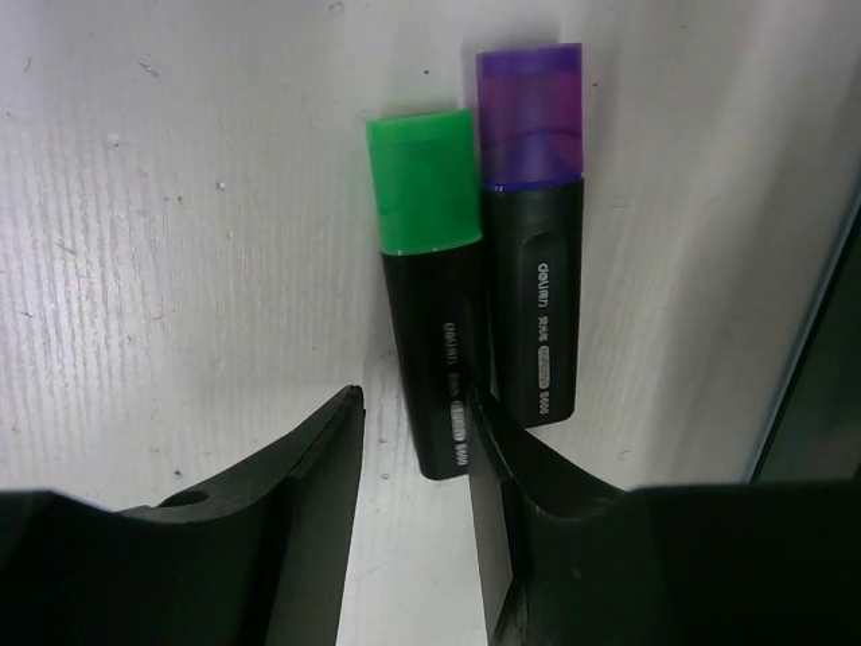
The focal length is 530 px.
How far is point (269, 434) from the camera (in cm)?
15.9
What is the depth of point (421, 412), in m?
0.153
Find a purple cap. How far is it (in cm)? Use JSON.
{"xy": [530, 113], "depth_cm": 12.5}
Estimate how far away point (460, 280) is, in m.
0.138
